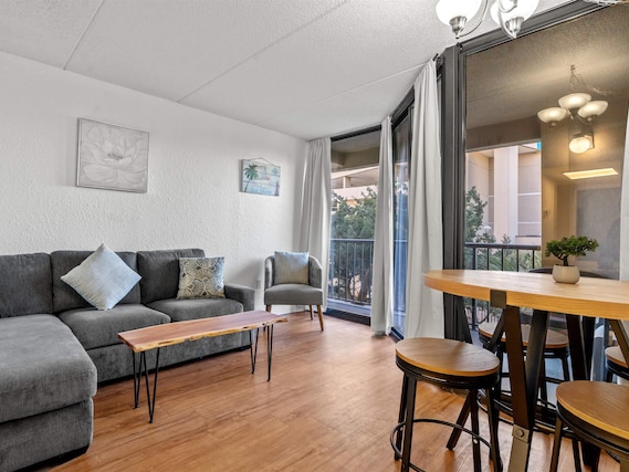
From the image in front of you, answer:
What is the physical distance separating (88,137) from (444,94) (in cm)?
295

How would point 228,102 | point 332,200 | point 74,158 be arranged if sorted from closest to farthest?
point 74,158 → point 228,102 → point 332,200

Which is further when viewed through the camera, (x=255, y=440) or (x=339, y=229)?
(x=339, y=229)

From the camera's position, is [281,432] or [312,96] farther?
[312,96]

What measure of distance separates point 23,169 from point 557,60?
3.82 m

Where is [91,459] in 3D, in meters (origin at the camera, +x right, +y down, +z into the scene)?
(-1.03, 1.03, 1.55)

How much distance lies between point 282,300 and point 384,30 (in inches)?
105

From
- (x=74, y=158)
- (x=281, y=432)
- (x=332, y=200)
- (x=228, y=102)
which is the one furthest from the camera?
(x=332, y=200)

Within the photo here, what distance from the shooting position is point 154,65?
2741 mm

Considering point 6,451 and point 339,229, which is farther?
point 339,229

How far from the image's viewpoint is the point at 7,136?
2.59m

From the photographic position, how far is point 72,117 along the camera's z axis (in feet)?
9.48

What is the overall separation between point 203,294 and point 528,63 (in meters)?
3.03

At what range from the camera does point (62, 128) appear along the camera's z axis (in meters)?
2.85

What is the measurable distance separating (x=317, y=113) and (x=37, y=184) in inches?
105

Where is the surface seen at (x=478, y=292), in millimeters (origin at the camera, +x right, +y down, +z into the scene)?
(529, 182, 1115)

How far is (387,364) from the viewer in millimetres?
2824

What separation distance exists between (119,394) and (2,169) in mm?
1939

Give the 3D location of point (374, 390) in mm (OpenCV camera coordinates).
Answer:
(405, 1050, 2326)

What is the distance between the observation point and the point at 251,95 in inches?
130

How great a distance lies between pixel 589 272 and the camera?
1856 millimetres

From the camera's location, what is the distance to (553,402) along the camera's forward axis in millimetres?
1940

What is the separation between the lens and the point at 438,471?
1.53 meters
